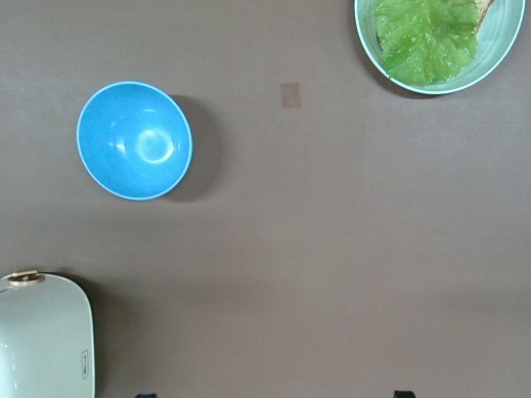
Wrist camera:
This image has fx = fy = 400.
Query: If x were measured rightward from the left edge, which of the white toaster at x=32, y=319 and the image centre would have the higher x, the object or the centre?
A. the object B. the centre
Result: B
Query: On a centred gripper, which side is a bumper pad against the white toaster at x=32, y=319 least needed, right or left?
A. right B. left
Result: A
